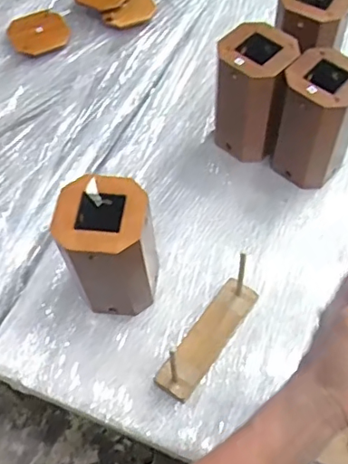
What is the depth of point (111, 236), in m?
0.605
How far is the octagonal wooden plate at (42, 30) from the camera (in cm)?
94.5
